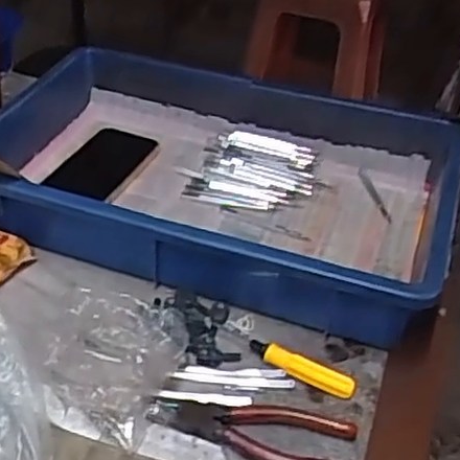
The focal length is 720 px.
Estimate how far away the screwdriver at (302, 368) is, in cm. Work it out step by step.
Opposite edges: (249, 345), (355, 391)
Physical size across the view ≈ 8.7 cm
Apparent size = √((355 − 249)² + (391 − 345)²) = 116 px
Distance = focal length × physical size ÷ apparent size = 720 × 8.7 ÷ 116 = 54.0 cm
